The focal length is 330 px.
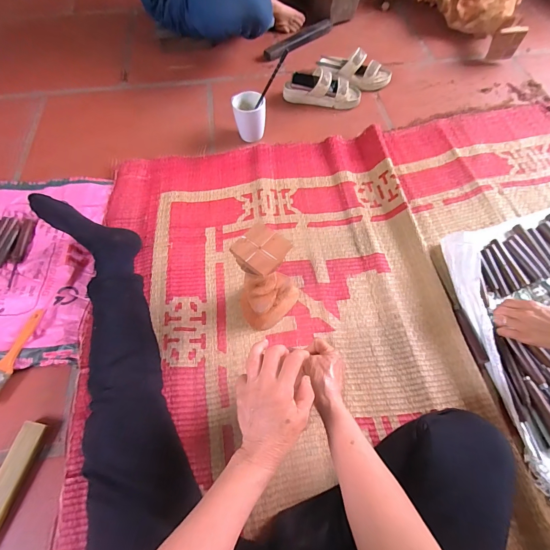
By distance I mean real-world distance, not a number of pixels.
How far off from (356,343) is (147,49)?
45.16 inches

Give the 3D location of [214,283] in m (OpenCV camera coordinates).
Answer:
(-0.128, 0.017, 0.693)

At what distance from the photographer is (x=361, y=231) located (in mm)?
747

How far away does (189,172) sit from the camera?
84.3 cm

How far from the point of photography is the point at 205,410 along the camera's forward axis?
0.575 meters

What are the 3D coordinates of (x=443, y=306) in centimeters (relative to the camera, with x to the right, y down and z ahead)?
(33.2, 6.1, 64.5)

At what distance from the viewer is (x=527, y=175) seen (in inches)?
32.40

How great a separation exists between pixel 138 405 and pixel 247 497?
222mm

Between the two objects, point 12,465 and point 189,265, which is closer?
point 12,465

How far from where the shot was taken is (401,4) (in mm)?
1176

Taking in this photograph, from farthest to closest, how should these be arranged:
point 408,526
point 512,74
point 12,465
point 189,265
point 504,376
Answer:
1. point 512,74
2. point 189,265
3. point 504,376
4. point 12,465
5. point 408,526

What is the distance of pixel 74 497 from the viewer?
0.507 meters

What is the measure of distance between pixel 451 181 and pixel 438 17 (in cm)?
74.8

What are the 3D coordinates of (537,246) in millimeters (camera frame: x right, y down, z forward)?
(575, -62, 716)

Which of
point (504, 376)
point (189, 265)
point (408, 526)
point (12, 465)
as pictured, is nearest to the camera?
point (408, 526)

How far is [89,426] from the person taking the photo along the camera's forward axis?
469 mm

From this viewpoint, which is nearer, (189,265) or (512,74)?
(189,265)

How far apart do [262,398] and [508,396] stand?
447 millimetres

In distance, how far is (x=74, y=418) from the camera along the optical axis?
1.839ft

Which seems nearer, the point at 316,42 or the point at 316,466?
the point at 316,466

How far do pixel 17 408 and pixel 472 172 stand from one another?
3.614ft

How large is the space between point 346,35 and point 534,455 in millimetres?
1274

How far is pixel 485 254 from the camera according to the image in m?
0.699
